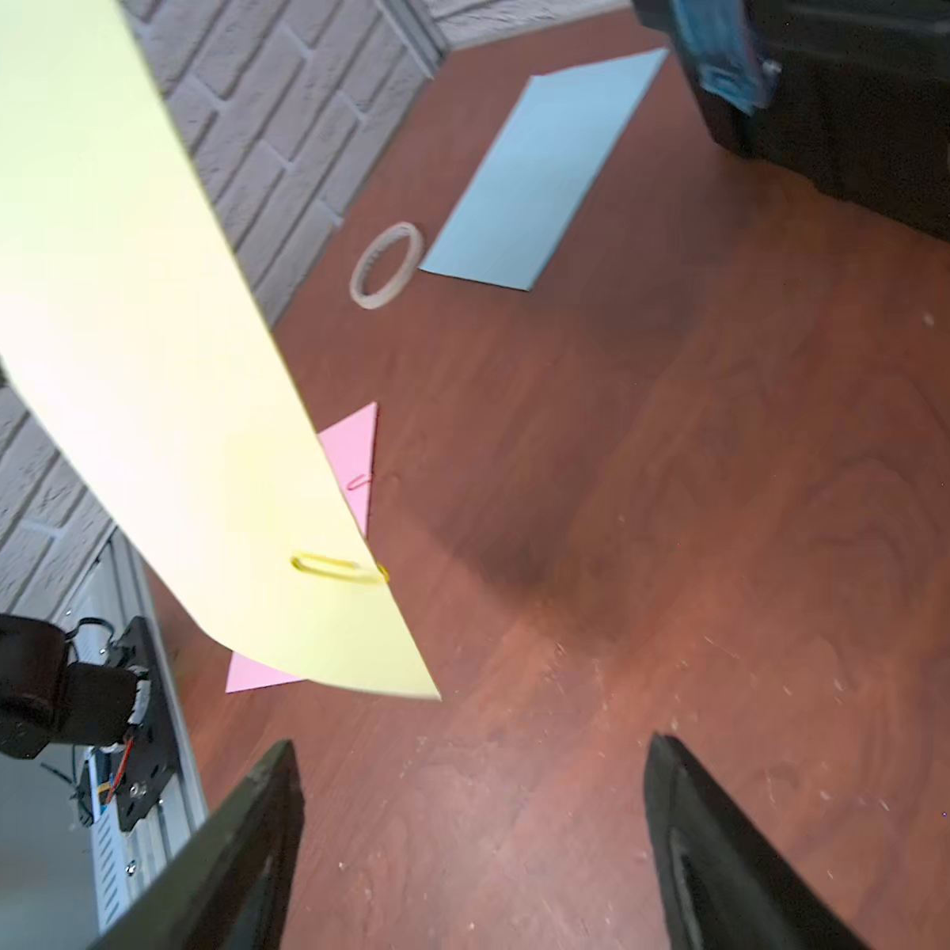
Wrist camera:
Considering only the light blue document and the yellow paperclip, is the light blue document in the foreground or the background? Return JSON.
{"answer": "the background"}

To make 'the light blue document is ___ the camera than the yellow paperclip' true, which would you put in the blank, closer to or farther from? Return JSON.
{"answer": "farther from"}

